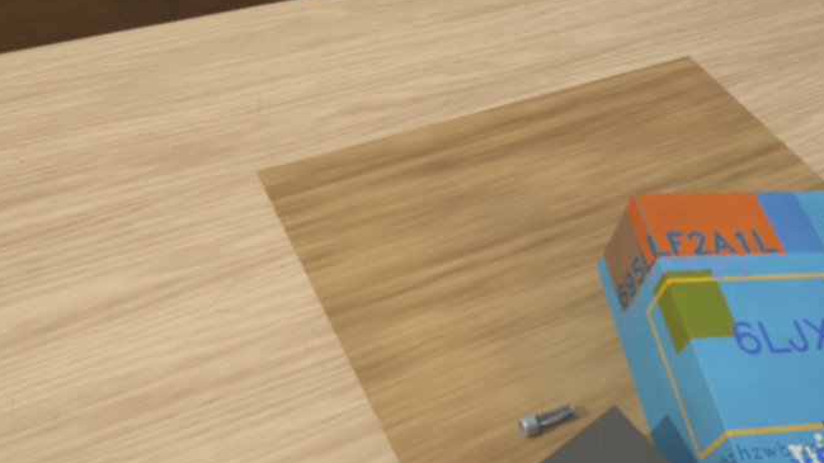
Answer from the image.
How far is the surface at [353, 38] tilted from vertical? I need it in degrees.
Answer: 90
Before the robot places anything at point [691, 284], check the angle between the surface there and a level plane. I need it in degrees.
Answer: 0
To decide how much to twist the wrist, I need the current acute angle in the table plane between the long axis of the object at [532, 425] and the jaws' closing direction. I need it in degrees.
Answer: 22
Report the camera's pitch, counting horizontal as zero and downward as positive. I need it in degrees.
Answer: 50
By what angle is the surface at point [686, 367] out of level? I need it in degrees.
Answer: 90
